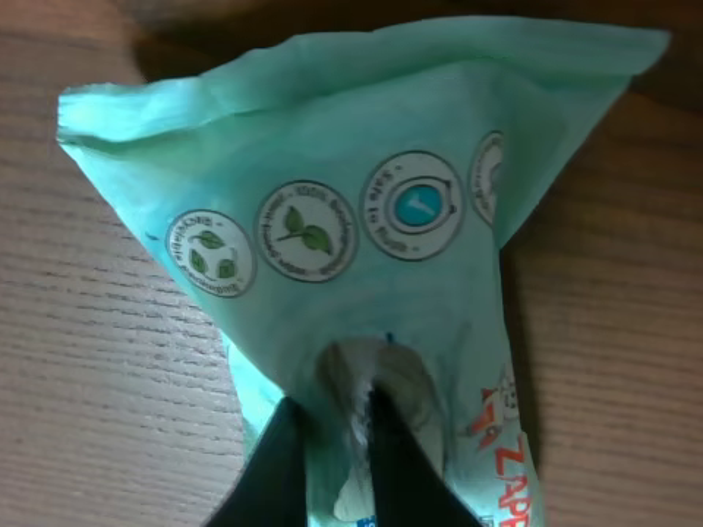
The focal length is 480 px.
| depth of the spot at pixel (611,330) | 11 centimeters. |
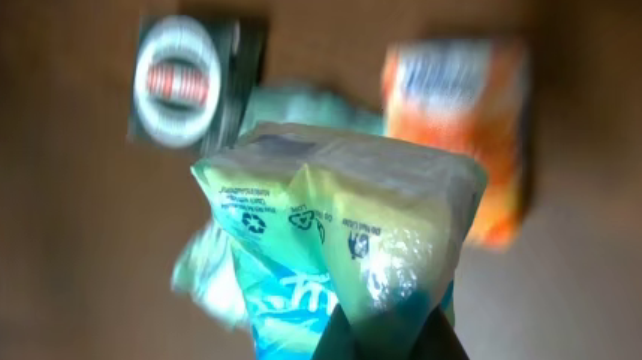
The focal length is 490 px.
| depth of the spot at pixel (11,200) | 36 centimeters. |
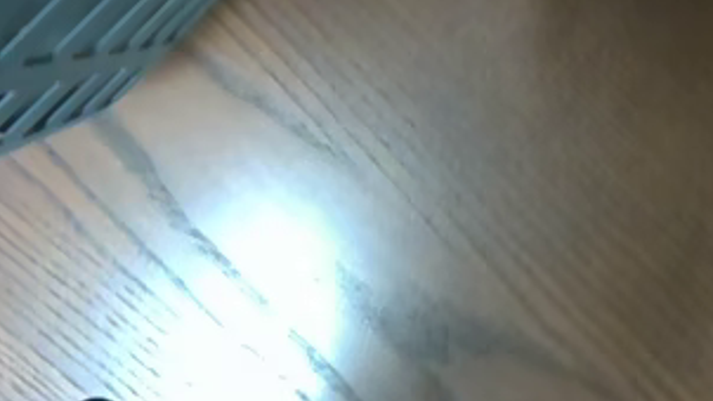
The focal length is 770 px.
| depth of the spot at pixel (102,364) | 34 centimeters. |
